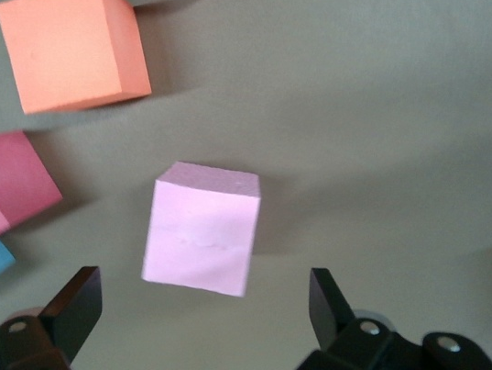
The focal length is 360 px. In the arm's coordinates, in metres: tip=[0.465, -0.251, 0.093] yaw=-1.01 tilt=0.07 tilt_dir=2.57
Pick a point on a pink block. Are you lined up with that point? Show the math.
Pink block: pixel (204, 211)
Where the gripper would land: (214, 252)
Offset right in the picture ≈ -0.005 m
Offset up in the picture ≈ 0.023 m
Picture right, in the arm's axes = (cos(yaw), sin(yaw)) = (cos(-1.01), sin(-1.01)) = (0.532, -0.847)
Picture up, in the arm's axes = (-sin(yaw), cos(yaw)) = (0.847, 0.532)
Move = offset right × picture right + offset up × picture up = -0.005 × (0.532, -0.847) + 0.023 × (0.847, 0.532) = (0.017, 0.016) m
New position = tip + move = (0.465, -0.251) + (0.017, 0.016) = (0.482, -0.235) m
Length of the move = √(0.017² + 0.016²) = 0.023 m
Lined up (within 0.02 m)? 0.023 ≥ 0.02, so no
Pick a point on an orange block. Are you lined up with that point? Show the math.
Orange block: pixel (72, 39)
Where the gripper would land: (214, 252)
Offset right in the picture ≈ -0.075 m
Offset up in the picture ≈ 0.121 m
Picture right, in the arm's axes = (cos(yaw), sin(yaw)) = (cos(-1.01), sin(-1.01)) = (0.532, -0.847)
Picture up, in the arm's axes = (-sin(yaw), cos(yaw)) = (0.847, 0.532)
Move = offset right × picture right + offset up × picture up = -0.075 × (0.532, -0.847) + 0.121 × (0.847, 0.532) = (0.063, 0.128) m
New position = tip + move = (0.465, -0.251) + (0.063, 0.128) = (0.528, -0.123) m
Length of the move = √(0.063² + 0.128²) = 0.143 m
Lined up (within 0.02 m)? 0.143 ≥ 0.02, so no
